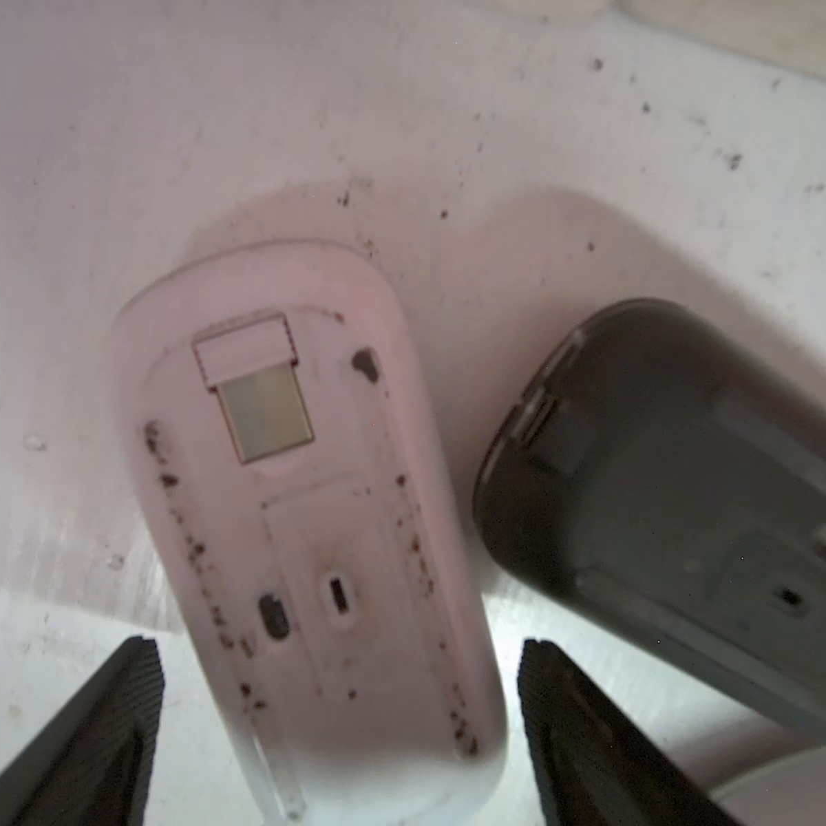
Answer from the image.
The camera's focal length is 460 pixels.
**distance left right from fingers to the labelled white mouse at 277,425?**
left by 12 millimetres

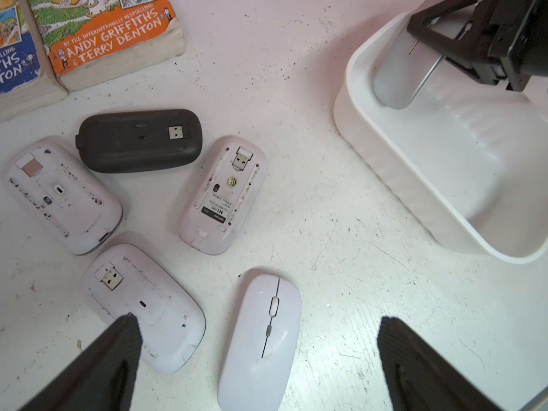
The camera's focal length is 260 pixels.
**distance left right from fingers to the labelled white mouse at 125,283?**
left by 119 millimetres

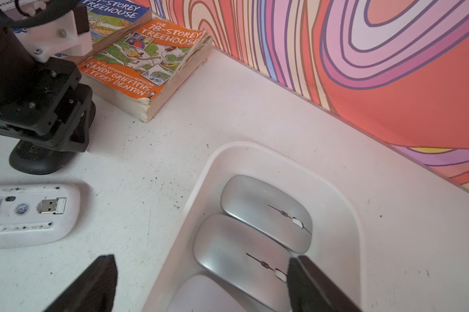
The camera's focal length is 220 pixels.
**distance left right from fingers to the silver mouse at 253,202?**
right by 54 millimetres

